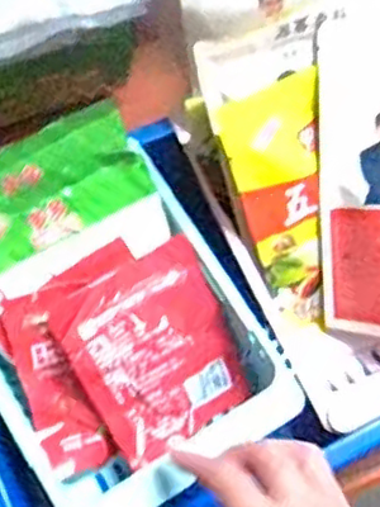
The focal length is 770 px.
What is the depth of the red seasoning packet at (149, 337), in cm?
47.9
